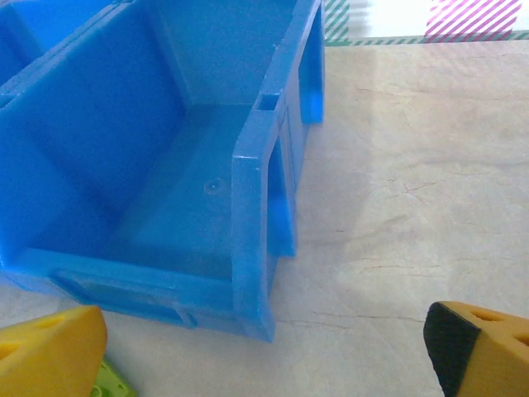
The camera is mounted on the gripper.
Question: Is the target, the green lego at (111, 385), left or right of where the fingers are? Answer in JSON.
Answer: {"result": "left"}

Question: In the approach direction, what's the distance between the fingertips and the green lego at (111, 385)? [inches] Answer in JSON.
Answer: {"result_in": 1.6}

